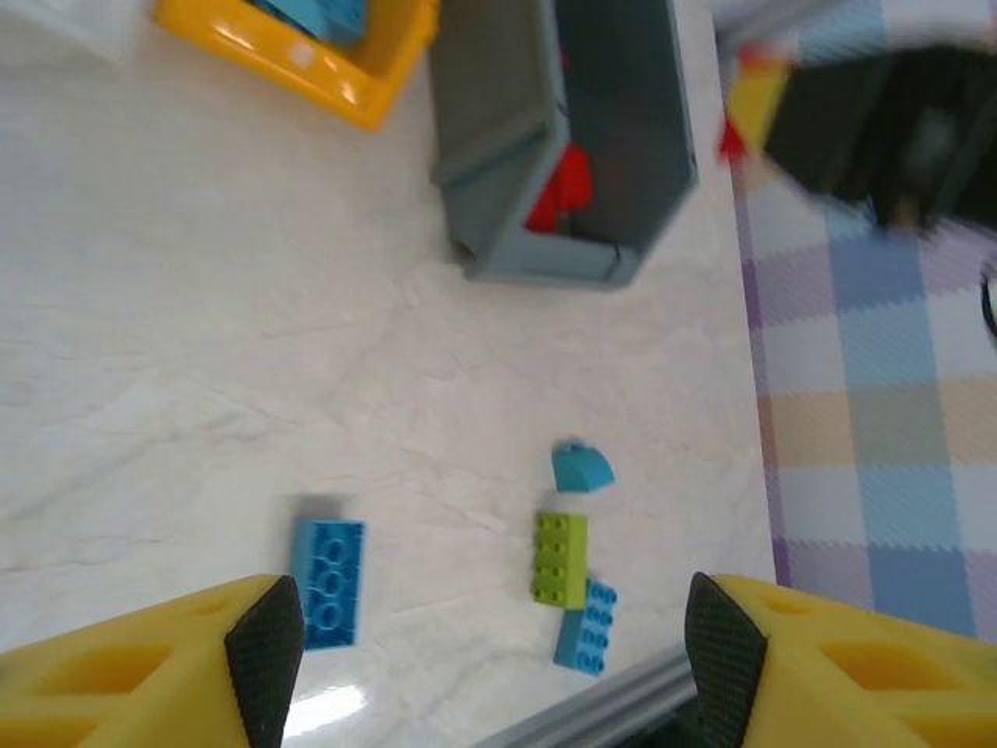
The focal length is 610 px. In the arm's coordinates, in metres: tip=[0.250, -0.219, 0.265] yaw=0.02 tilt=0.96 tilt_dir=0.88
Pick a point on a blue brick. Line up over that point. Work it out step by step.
Blue brick: pixel (331, 580)
Going straight down, the gripper lands at: (109, 545)
Offset right in the picture ≈ 0.099 m
Offset up in the picture ≈ -0.020 m
Picture right, in the arm's axes = (cos(yaw), sin(yaw)) = (cos(0.02), sin(0.02)) = (1.000, 0.020)
Picture up, in the arm's axes = (-sin(yaw), cos(yaw)) = (-0.020, 1.000)
Move = offset right × picture right + offset up × picture up = 0.099 × (1.000, 0.020) + (-0.020) × (-0.020, 1.000) = (0.099, -0.018) m
Goal = tip + move = (0.250, -0.219) + (0.099, -0.018) = (0.349, -0.237) m
Length of the move = √(0.099² + (-0.018)²) = 0.101 m
Lined up before moving (within 0.02 m)? 0.101 ≥ 0.02, so no
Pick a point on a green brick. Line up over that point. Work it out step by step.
Green brick: pixel (560, 557)
Going straight down, the gripper lands at: (109, 545)
Offset right in the picture ≈ 0.269 m
Offset up in the picture ≈ -0.016 m
Picture right, in the arm's axes = (cos(yaw), sin(yaw)) = (cos(0.02), sin(0.02)) = (1.000, 0.020)
Picture up, in the arm's axes = (-sin(yaw), cos(yaw)) = (-0.020, 1.000)
Move = offset right × picture right + offset up × picture up = 0.269 × (1.000, 0.020) + (-0.016) × (-0.020, 1.000) = (0.269, -0.011) m
Goal = tip + move = (0.250, -0.219) + (0.269, -0.011) = (0.519, -0.230) m
Length of the move = √(0.269² + (-0.011)²) = 0.269 m
Lined up before moving (within 0.02 m)? 0.269 ≥ 0.02, so no
